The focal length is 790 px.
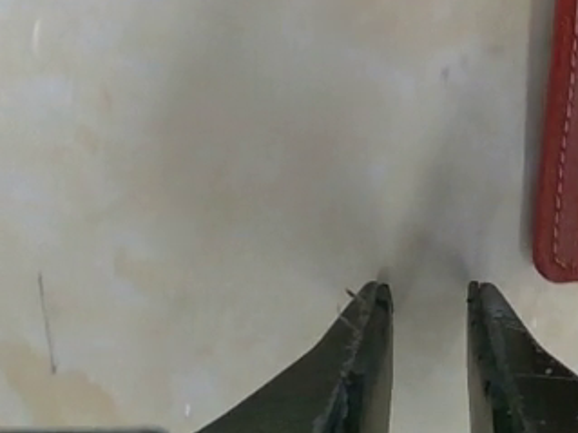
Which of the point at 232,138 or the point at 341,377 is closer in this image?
the point at 341,377

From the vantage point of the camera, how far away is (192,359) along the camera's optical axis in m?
0.161

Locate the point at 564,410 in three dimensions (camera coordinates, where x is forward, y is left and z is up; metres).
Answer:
(0.085, -0.031, -0.022)

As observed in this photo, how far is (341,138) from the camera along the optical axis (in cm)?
14.6

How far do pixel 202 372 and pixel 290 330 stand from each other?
0.77 inches

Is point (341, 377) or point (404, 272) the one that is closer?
point (341, 377)

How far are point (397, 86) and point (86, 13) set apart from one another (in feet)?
0.181

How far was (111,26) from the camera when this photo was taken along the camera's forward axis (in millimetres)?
141

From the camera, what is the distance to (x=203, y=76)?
14.3 centimetres

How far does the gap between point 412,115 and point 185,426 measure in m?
0.078

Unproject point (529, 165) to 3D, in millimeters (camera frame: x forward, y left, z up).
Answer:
(146, -47, 10)

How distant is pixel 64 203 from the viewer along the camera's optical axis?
0.151 metres

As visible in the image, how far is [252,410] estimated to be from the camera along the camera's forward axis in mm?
90

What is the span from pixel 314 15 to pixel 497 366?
0.229 feet

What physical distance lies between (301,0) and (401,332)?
0.068 metres

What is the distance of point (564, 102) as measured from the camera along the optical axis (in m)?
0.138

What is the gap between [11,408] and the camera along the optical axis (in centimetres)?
16.4

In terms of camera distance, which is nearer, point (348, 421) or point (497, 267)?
point (348, 421)

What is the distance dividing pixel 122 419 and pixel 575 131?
0.346ft

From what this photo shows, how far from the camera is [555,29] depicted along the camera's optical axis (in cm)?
13.6

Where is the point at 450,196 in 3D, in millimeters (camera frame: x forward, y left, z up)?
(149, -31, 4)
